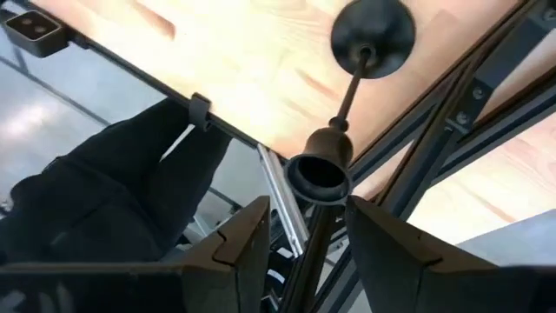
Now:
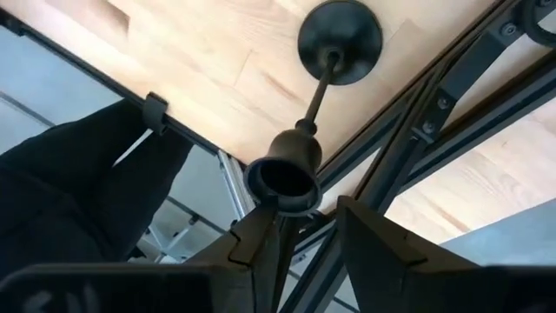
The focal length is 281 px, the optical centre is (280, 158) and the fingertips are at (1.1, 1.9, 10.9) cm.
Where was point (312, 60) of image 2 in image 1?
[345, 57]
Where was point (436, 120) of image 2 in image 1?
[471, 111]
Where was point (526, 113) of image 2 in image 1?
out of view
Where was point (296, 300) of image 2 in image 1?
[329, 288]
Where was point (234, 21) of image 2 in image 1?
[271, 22]
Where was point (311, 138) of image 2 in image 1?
[343, 135]
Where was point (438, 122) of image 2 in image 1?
[473, 112]
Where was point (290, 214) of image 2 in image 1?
[326, 203]
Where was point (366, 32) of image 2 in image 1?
[397, 26]
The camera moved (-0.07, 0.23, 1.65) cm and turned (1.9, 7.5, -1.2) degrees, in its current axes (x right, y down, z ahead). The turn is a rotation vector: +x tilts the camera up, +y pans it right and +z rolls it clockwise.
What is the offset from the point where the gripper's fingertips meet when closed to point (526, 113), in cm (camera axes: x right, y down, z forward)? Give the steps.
In image 1: out of view, so can't triangulate
Estimated depth ≈ 19.6 cm
Right of the camera ≈ 17.4 cm
Down from the camera ≈ -3.2 cm
Offset = (right, down, depth) − fingertips = (17.4, -3.2, 19.6) − (1.1, 1.9, 10.9) = (16.3, -5.1, 8.7) cm
Between the fingers? no
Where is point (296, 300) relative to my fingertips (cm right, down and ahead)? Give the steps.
In image 1: (329, 288)
Lens distortion: small
Corrected for the turn = (329, 288) rotated by (-1.9, -7.5, 1.2) degrees = (289, 298)
Shift in x = 289 − 296 = -7 px, too small to triangulate
Estimated depth ≈ 19.3 cm
Right of the camera = (x − centre x) × depth ÷ focal length = (296 − 280) × 19.3 ÷ 281 = 1.1 cm
Down from the camera = (y − centre y) × depth ÷ focal length = (300 − 158) × 19.3 ÷ 281 = 9.8 cm
Offset = (right, down, depth) − fingertips = (1.1, 9.8, 19.3) − (1.1, 1.9, 10.9) = (0.0, 7.9, 8.4) cm
Between the fingers? no
